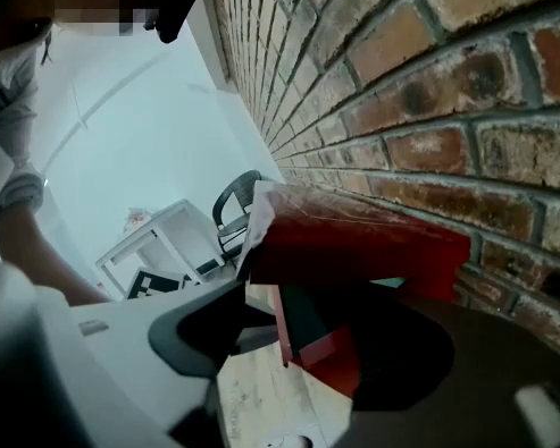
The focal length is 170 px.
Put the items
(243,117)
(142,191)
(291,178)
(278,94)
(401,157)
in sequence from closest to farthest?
(401,157)
(278,94)
(291,178)
(243,117)
(142,191)

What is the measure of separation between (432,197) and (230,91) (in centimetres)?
157.3

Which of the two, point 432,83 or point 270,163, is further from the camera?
point 270,163

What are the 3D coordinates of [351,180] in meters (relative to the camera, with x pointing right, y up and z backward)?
(0.160, 0.095, -0.352)

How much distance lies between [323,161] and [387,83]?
0.311 meters

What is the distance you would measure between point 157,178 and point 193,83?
91.0 cm

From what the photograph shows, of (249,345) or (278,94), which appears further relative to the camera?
(278,94)

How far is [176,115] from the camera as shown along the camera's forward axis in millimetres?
1216

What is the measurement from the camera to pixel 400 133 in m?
0.159

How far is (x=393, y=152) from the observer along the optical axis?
188 mm

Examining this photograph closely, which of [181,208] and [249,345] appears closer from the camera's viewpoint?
[249,345]

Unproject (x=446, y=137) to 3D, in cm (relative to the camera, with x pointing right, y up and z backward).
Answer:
(16.0, 7.9, -10.6)

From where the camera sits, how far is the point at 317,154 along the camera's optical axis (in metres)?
0.447

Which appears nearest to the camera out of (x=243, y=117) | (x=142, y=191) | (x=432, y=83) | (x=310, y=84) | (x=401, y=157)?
(x=432, y=83)

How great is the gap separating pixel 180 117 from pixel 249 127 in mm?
644

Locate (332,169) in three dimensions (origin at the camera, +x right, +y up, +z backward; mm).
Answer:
(136, 142, -418)

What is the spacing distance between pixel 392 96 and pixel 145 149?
6.067ft

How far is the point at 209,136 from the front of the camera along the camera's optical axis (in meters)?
1.310

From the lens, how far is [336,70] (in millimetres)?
182

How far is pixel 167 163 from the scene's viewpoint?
1348 millimetres

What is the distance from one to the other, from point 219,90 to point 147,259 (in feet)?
5.847

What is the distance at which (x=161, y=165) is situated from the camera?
1344 millimetres

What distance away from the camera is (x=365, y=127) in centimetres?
21.2
